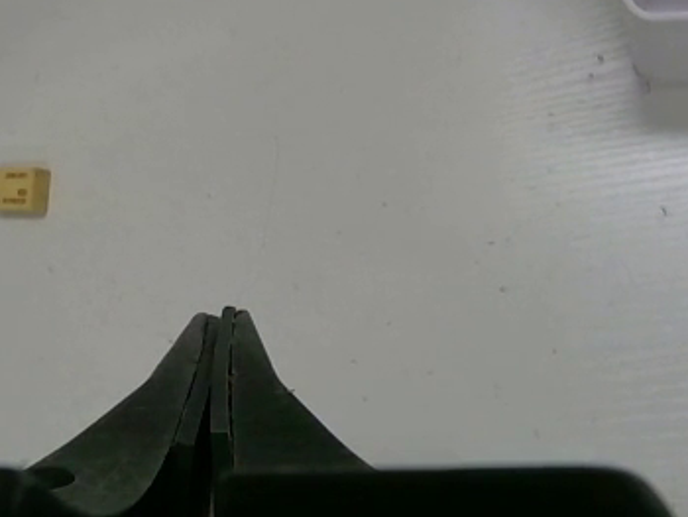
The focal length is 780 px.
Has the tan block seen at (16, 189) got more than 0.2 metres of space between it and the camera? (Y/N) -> Y
